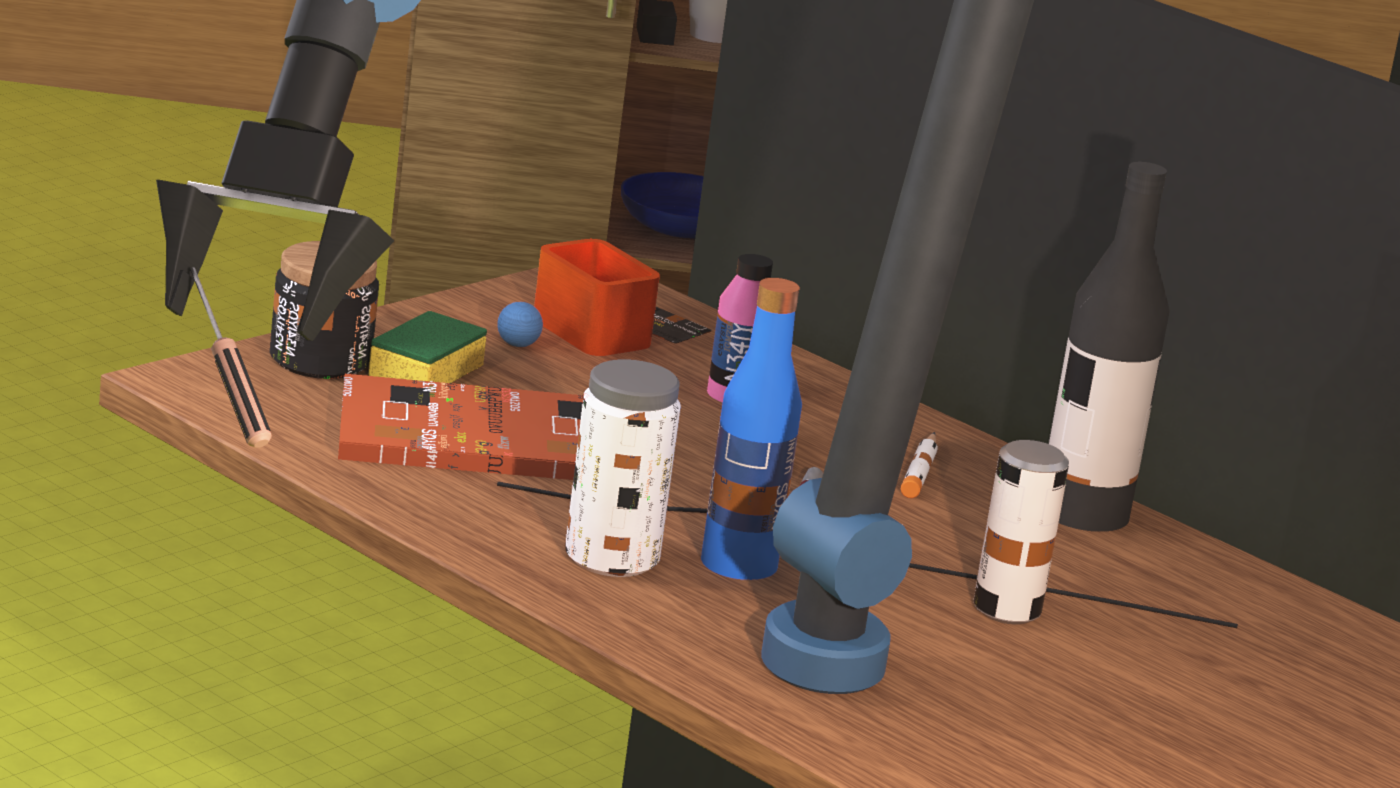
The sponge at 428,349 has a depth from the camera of two hundred eighty-six centimetres.
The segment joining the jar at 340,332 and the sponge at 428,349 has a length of eight centimetres.
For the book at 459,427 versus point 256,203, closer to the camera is point 256,203.
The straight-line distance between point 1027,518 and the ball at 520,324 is fifty-nine centimetres.
